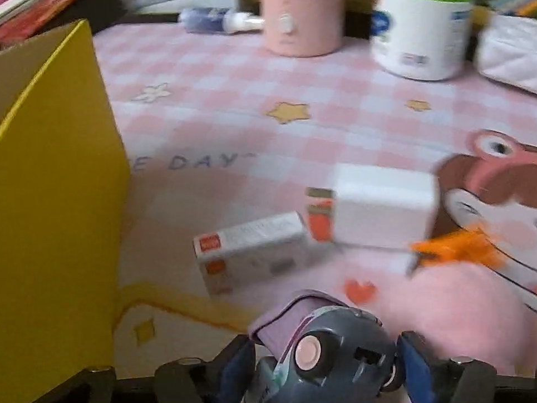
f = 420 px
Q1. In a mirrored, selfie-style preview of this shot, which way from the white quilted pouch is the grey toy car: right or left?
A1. right

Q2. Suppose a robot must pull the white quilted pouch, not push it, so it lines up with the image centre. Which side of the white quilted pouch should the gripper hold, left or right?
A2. left

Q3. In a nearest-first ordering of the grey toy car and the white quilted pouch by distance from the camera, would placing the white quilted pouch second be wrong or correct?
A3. correct

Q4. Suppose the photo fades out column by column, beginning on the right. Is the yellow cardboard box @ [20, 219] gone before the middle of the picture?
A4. no

